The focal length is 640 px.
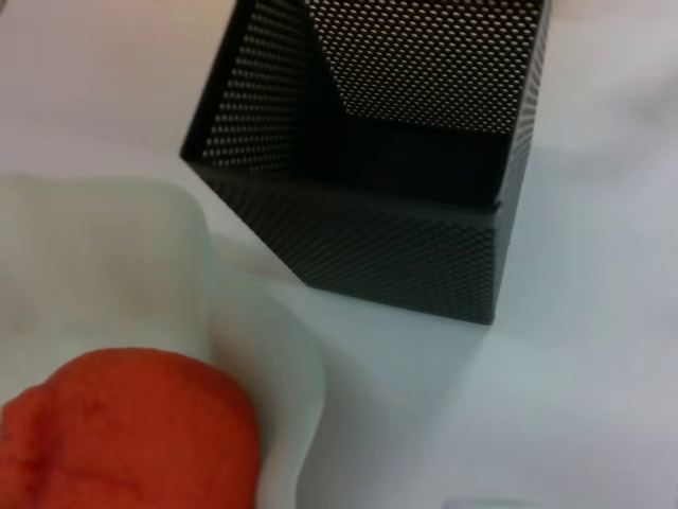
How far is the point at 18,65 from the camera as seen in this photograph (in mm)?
318

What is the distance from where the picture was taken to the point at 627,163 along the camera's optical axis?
0.756ft

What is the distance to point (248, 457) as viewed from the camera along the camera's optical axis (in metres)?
0.189

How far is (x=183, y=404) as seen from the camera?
188mm

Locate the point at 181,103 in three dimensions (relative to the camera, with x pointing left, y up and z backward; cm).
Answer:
(6.6, 6.8, -28.7)

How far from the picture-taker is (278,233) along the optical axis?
182mm

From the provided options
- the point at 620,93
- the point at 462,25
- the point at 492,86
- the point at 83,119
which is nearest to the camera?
the point at 462,25

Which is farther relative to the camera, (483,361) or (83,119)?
(83,119)

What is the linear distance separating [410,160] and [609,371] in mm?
102

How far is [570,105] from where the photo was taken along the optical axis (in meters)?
0.242

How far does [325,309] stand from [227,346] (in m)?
0.045

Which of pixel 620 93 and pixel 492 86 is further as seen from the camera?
pixel 620 93

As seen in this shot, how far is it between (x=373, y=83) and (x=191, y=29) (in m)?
0.113

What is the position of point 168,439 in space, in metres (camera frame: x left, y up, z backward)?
(0.046, -0.051, -0.182)

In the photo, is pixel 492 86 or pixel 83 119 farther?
pixel 83 119

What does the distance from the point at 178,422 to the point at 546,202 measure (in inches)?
5.76

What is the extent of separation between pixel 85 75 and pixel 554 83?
209 millimetres

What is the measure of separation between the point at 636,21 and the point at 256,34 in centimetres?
15.9

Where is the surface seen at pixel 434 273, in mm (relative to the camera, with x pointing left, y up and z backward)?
(-28, -4, -176)

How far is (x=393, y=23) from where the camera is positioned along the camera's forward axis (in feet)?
0.638

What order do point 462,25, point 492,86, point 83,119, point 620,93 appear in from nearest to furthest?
point 462,25 < point 492,86 < point 620,93 < point 83,119

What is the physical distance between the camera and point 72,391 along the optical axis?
0.190 metres

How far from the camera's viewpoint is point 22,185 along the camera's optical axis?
0.225 m
